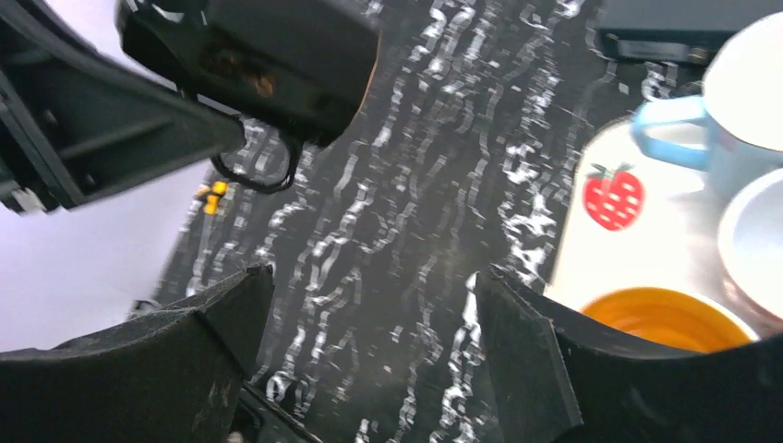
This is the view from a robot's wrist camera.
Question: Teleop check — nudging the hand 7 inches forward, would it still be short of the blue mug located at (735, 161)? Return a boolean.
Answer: false

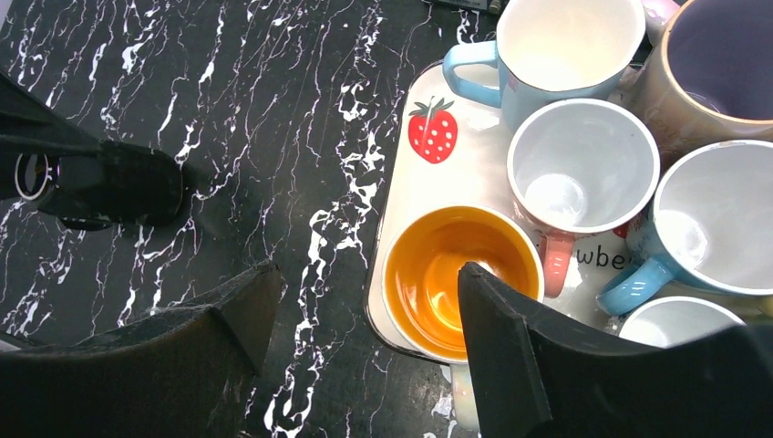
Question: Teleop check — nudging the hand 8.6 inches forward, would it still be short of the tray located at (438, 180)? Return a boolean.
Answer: false

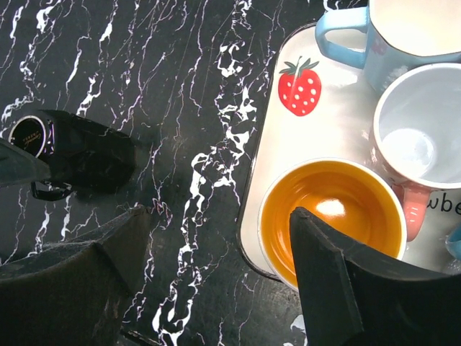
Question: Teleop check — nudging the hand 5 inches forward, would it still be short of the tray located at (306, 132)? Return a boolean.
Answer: true

